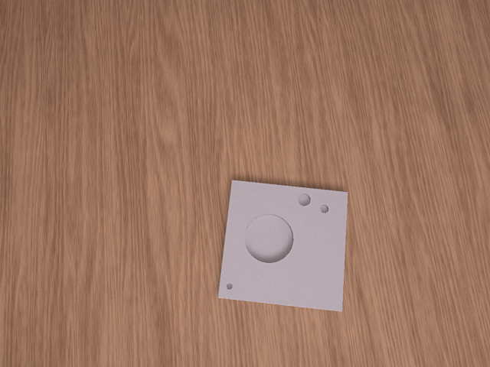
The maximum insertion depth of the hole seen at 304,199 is 0.005 metres.
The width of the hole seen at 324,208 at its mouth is 0.008 metres.
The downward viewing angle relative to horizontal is 76°.
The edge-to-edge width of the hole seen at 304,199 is 0.012 metres.
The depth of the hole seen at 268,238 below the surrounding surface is 0.007 metres.
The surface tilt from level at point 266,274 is 0°.
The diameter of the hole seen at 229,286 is 0.006 metres.
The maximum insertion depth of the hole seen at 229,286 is 0.003 metres.
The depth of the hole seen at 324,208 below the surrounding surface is 0.004 metres.
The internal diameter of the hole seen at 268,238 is 0.046 metres.
